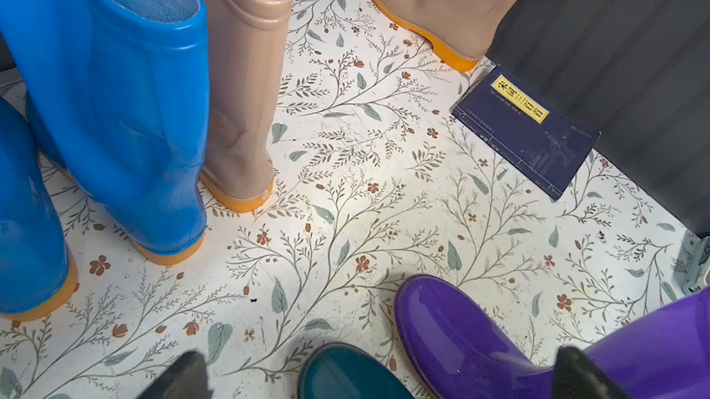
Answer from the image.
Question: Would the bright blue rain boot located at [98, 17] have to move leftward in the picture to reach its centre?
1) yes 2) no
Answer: 2

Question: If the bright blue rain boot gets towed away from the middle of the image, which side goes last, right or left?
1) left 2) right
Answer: 2

